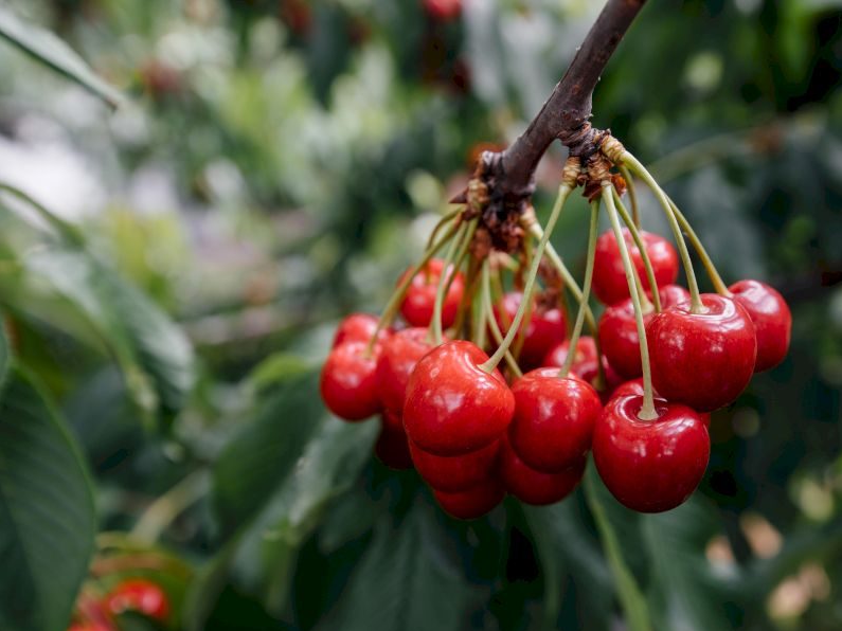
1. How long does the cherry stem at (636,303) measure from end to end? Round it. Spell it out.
two inches
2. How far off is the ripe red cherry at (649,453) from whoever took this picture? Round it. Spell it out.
seven inches
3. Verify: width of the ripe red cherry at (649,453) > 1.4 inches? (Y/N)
N
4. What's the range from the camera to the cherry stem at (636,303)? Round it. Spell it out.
seven inches
